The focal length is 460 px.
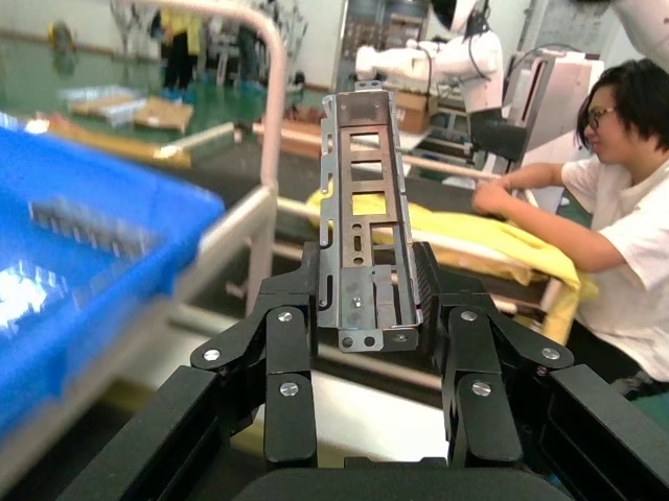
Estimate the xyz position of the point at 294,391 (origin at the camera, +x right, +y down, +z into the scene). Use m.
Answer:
(-0.008, 0.030, 0.096)

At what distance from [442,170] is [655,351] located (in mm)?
813

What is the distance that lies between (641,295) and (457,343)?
1.234 m

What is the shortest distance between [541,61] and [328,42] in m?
4.320

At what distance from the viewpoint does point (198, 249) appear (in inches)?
18.12

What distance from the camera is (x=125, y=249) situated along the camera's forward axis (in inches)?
20.25

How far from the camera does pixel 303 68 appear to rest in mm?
5726

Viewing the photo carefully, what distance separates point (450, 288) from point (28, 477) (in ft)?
1.528

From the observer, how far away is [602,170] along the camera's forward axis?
49.32 inches

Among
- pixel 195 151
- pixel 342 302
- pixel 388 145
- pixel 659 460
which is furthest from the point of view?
pixel 195 151

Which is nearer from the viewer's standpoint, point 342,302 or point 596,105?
point 342,302

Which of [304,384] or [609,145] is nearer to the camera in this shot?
[304,384]

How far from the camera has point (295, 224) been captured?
3.475ft

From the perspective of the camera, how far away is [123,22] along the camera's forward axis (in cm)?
512.4

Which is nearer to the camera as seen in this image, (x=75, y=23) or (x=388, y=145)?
(x=388, y=145)

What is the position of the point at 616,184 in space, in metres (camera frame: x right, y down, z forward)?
(0.761, -0.179, 1.210)

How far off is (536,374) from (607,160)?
1.301 m

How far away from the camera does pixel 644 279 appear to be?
993 millimetres

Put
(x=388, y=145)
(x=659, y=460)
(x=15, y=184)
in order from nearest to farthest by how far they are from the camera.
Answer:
(x=659, y=460) < (x=388, y=145) < (x=15, y=184)

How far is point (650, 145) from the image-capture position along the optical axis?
3.553ft

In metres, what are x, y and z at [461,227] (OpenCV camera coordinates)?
(0.287, -0.053, 1.022)

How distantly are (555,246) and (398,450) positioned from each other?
0.639 meters

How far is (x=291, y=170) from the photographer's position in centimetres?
136.6
